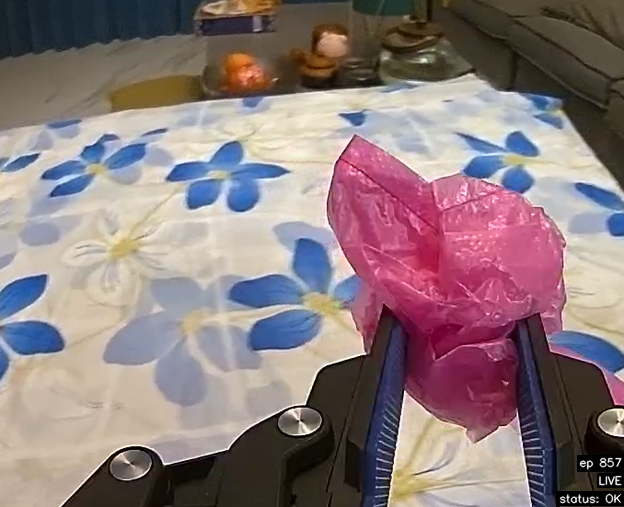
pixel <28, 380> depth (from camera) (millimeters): 288
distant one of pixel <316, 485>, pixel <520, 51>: pixel <520, 51>
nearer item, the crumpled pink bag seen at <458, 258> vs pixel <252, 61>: crumpled pink bag seen at <458, 258>
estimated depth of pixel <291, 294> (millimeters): 343
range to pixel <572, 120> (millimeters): 1656
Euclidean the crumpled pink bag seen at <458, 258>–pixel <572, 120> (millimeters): 1805
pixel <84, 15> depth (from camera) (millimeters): 2876
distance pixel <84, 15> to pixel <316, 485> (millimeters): 3401
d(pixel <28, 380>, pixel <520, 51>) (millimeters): 2004
